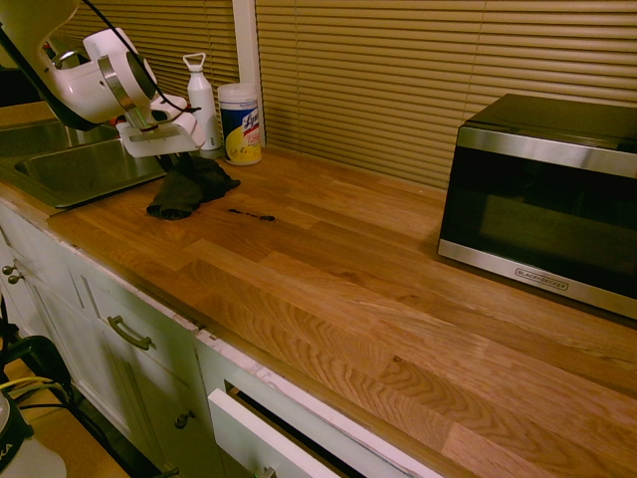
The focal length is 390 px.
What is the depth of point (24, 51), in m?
0.54
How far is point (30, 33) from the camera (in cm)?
51.2
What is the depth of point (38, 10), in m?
0.48
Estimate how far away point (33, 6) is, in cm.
47.5
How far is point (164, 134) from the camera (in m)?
0.83
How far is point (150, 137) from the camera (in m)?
0.85
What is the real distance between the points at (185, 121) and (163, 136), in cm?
7.2
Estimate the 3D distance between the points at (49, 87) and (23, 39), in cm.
9.9
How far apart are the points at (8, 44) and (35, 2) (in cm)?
9.6
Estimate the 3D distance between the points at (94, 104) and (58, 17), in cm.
18.1
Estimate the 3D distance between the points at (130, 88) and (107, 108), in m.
0.05
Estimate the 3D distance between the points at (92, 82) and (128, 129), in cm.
19.8
